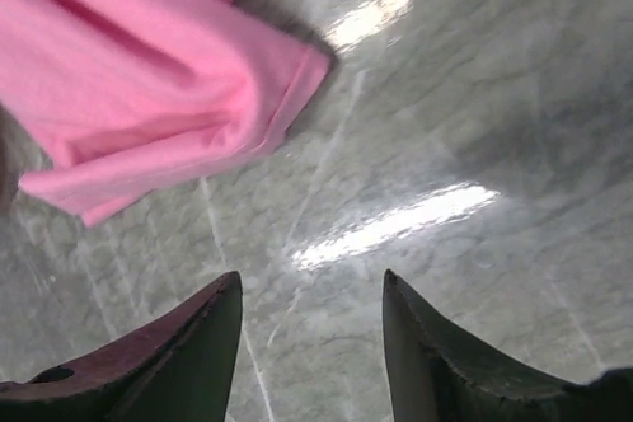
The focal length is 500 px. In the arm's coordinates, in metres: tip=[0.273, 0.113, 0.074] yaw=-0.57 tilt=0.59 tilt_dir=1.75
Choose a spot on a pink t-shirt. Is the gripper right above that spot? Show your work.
Pink t-shirt: at (115, 61)
Going straight down, the gripper lands at: (382, 205)
Gap right in the image: about -0.092 m
Gap up in the image: about 0.055 m
Image right, in the arm's axes = (cos(yaw), sin(yaw)) = (cos(-0.57), sin(-0.57)) = (0.842, -0.540)
Image up, in the arm's axes = (-sin(yaw), cos(yaw)) = (0.540, 0.842)
Move = gap right * image right + gap up * image up = -0.092 * (0.842, -0.540) + 0.055 * (0.540, 0.842) = (-0.048, 0.096) m
Target = tip + move = (0.273, 0.113) + (-0.048, 0.096) = (0.225, 0.209) m
Length of the move = sqrt((-0.048)^2 + 0.096^2) = 0.107 m
Lined up (within 0.02 m)? 0.107 >= 0.02, so no
